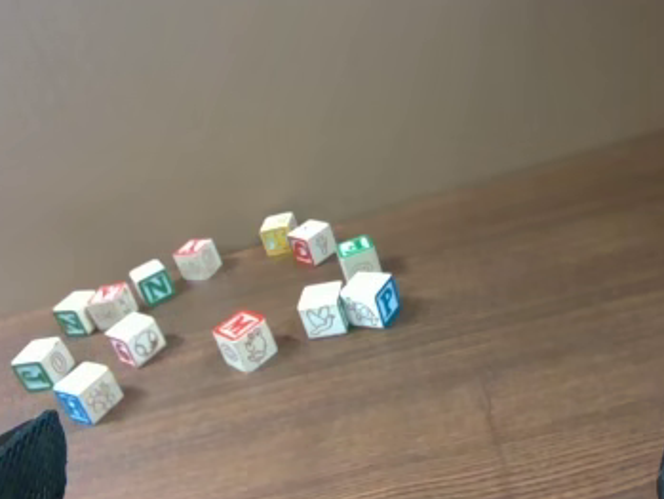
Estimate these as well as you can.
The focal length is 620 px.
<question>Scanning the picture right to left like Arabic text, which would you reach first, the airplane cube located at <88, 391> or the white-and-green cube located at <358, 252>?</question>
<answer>the white-and-green cube</answer>
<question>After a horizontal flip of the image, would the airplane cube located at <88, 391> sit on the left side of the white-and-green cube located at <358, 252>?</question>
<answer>no</answer>
